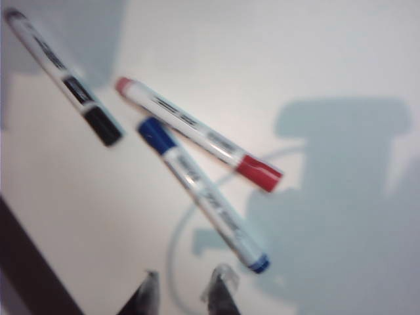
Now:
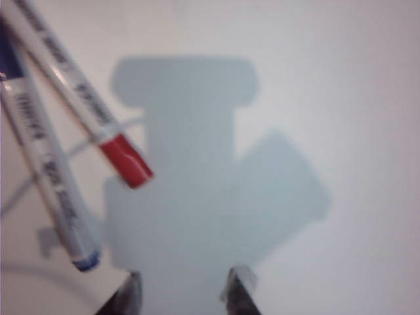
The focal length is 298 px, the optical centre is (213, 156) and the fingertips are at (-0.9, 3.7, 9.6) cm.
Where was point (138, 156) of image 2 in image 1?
[265, 165]
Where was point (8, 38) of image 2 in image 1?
[160, 126]
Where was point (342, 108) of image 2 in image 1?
out of view
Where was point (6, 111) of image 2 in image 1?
[170, 168]
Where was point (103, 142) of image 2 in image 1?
[235, 164]
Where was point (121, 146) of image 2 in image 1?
[250, 163]
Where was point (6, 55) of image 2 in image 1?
[163, 137]
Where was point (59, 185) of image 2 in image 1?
[219, 208]
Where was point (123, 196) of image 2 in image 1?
[265, 203]
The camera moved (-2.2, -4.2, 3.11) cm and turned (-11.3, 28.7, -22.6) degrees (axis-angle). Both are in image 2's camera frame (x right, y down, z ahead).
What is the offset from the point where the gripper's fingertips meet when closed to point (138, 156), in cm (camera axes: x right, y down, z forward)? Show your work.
Match in image 1: (265, 165)
Lens distortion: small
Without the rotation = (265, 165) rotated by (11.3, -28.7, 22.6) degrees = (119, 95)
Parallax in y = 95 − 156 = -61 px
Pixels from centre = 95 − 156 = -61 px
Depth = (focal length × move down − pixels from centre × move ahead) / parallax = (298 × (-4.2) − (-61) × 3.11) / (-61) = (-1251.6 − (-189.71)) / (-61) = -1061.89 / (-61) = 17.4 cm
Right of the camera = (x − centre x) × depth / focal length = (138 − 213) × 17.4 / 298 = -4.4 cm
Down from the camera = (y − centre y) × depth / focal length = (156 − 156) × 17.4 / 298 = 0.0 cm
From the fingertips = (right, down, depth) − fingertips = (-4.4, 0.0, 17.4) − (-0.9, 3.7, 9.6) = (-3.5, -3.7, 7.8) cm
Would the fingertips close on that exact spot? no
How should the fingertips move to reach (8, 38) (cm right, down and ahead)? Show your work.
Match in image 1: (160, 126)
Lens distortion: small
Without the rotation = (160, 126) rotated by (11.3, -28.7, 22.6) degrees = (6, -11)
Parallax in y = -11 − 38 = -49 px
Pixels from centre = -11 − 156 = -167 px
Depth = (focal length × move down − pixels from centre × move ahead) / parallax = (298 × (-4.2) − (-167) × 3.11) / (-49) = (-1251.6 − (-519.37)) / (-49) = -732.23 / (-49) = 14.9 cm
Right of the camera = (x − centre x) × depth / focal length = (8 − 213) × 14.9 / 298 = -10.2 cm
Down from the camera = (y − centre y) × depth / focal length = (38 − 156) × 14.9 / 298 = -5.9 cm
From the fingertips = (right, down, depth) − fingertips = (-10.2, -5.9, 14.9) − (-0.9, 3.7, 9.6) = (-9.3, -9.6, 5.3) cm
Would the fingertips close on that exact spot? no
